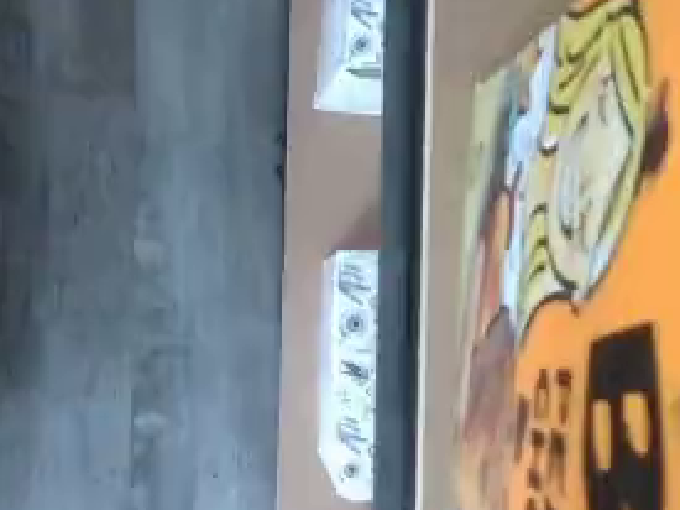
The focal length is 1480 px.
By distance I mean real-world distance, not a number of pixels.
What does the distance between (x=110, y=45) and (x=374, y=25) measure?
30.5 centimetres

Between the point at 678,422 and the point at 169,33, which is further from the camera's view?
the point at 169,33

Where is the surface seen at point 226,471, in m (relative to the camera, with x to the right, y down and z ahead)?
(-0.074, 0.141, 0.982)

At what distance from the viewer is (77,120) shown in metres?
0.983

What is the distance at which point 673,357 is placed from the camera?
0.127 meters

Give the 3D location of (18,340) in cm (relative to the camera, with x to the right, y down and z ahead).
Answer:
(-20.6, 5.4, 97.5)

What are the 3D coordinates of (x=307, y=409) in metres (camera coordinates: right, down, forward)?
(-0.019, 0.094, 0.911)

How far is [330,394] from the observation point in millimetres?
753

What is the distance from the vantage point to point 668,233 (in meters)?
0.131

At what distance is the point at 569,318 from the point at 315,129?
76.0 cm

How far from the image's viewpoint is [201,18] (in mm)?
992

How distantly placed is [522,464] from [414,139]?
0.118m

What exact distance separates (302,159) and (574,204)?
0.754m

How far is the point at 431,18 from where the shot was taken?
0.269 metres

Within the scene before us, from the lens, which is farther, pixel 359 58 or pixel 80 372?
pixel 80 372

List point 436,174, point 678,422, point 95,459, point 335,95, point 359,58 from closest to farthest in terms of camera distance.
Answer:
point 678,422 < point 436,174 < point 359,58 < point 335,95 < point 95,459

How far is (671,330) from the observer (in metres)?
0.128

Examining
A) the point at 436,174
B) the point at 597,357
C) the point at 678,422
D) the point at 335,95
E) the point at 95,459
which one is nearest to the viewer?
the point at 678,422

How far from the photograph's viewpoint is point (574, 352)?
160 mm

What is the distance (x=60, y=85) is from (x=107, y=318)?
6.08 inches

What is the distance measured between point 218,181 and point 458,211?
0.733m

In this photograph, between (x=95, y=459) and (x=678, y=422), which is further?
(x=95, y=459)

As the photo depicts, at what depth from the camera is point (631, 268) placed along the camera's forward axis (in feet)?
0.465
